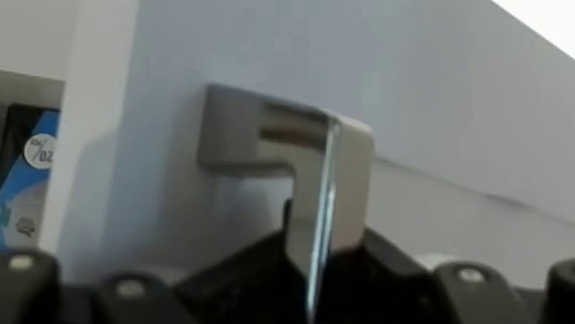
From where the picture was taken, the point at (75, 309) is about 131 mm away.
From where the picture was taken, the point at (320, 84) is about 197 mm away.
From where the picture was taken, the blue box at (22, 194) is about 358 mm away.
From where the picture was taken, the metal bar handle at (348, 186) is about 152 mm away.
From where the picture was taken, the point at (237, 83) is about 175 mm away.
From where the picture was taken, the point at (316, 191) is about 151 mm away.
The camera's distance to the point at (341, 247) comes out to 144 mm.
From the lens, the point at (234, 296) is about 131 mm away.
